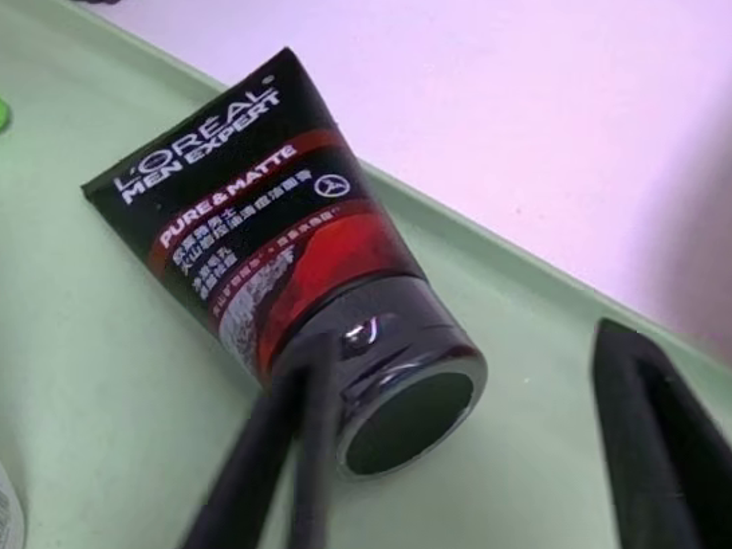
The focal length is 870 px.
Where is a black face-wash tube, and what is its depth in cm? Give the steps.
Pixel: (239, 203)
Endpoints: (222, 340), (393, 225)
Apparent size = √((393 - 222)² + (340 - 225)²) = 206 px
Actual size ≈ 5.2 cm
Distance = focal length · actual size / apparent size = 870 · 5.2 / 206 = 22.0 cm
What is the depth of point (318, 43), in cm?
30.3
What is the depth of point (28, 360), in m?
0.241
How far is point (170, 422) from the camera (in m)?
0.236
